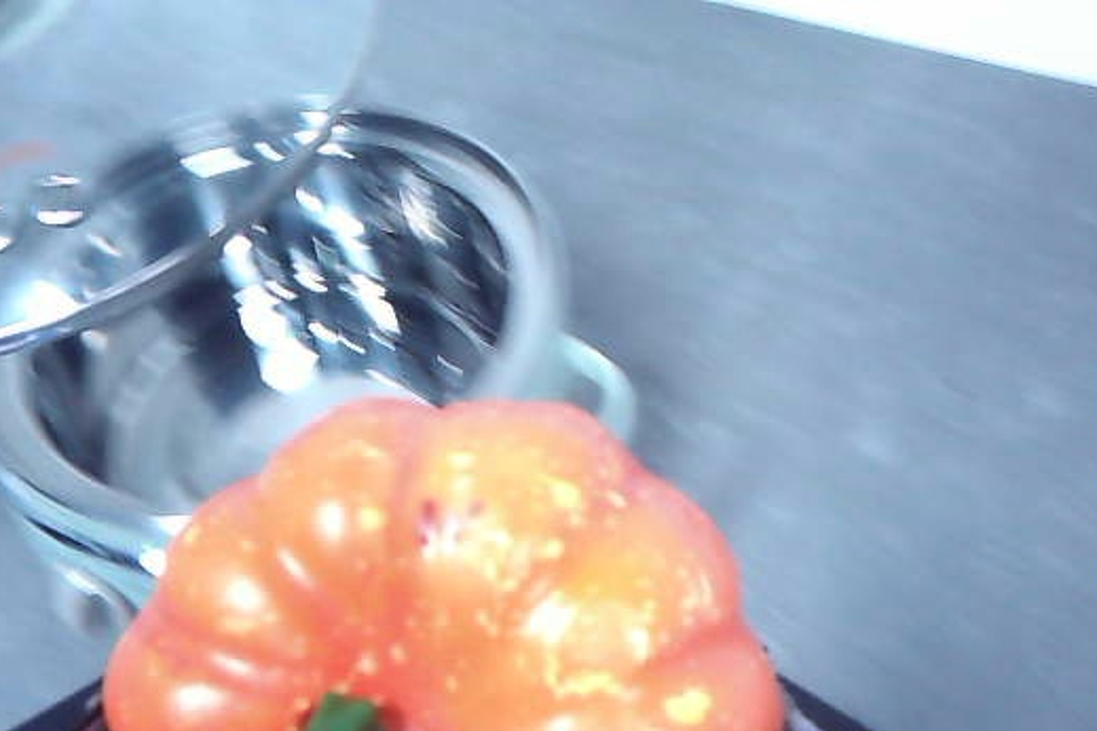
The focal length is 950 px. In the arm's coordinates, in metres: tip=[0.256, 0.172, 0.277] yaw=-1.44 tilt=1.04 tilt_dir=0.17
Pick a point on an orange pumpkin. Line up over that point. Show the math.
Orange pumpkin: at (474, 636)
Going straight down, the gripper lands at: (445, 687)
Offset right in the picture ≈ 0.005 m
Offset up in the picture ≈ -0.018 m (measured in the arm's xy plane; from this camera angle, the point appears above the landing spot)
Picture right, in the arm's axes = (cos(yaw), sin(yaw)) = (cos(-1.44), sin(-1.44)) = (0.130, -0.991)
Picture up, in the arm's axes = (-sin(yaw), cos(yaw)) = (0.991, 0.130)
Move = offset right × picture right + offset up × picture up = 0.005 × (0.130, -0.991) + (-0.018) × (0.991, 0.130) = (-0.017, -0.007) m
New position = tip + move = (0.256, 0.172) + (-0.017, -0.007) = (0.239, 0.165) m
Distance to move = √((-0.017)² + (-0.007)²) = 0.018 m
Lined up before the move (within 0.02 m)? 0.018 < 0.02, so yes
